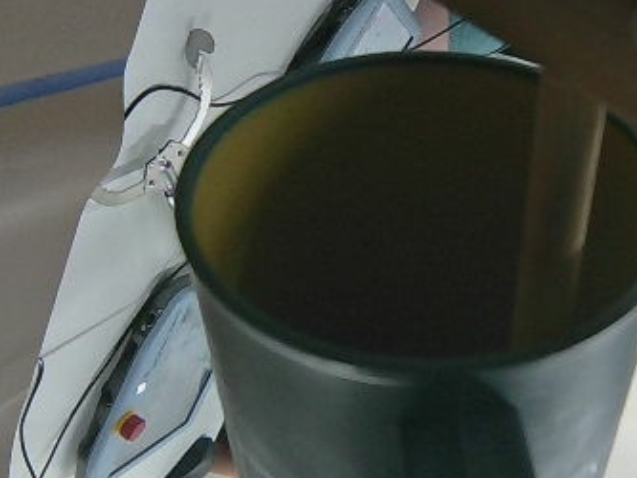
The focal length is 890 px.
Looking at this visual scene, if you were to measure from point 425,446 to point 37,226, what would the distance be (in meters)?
0.406

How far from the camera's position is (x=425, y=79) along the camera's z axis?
0.527 ft

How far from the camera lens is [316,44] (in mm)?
905

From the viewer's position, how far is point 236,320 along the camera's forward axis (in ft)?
0.395

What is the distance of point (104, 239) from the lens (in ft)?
2.569

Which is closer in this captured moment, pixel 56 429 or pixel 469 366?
pixel 469 366

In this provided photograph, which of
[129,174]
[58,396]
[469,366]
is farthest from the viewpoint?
[58,396]

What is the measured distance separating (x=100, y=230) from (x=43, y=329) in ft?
0.732

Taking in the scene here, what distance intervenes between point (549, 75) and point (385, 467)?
58 millimetres

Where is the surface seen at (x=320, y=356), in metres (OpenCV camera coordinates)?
(0.000, 0.015, 0.112)

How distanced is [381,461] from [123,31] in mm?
359

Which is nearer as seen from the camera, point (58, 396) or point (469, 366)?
point (469, 366)

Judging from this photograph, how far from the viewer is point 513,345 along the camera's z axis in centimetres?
14.9

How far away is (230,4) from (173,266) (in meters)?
0.322

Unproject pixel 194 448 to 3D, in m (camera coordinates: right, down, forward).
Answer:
(-0.196, 0.334, 1.460)

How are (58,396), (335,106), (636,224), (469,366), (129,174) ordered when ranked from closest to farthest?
(469,366)
(636,224)
(335,106)
(129,174)
(58,396)

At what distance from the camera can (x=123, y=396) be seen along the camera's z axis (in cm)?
96.6

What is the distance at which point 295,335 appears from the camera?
0.379 ft

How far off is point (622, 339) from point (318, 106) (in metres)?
0.070

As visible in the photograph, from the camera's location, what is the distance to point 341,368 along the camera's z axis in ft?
0.366

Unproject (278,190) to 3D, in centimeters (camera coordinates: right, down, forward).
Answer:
(-0.7, -0.9, 16.5)

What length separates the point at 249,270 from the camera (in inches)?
6.55
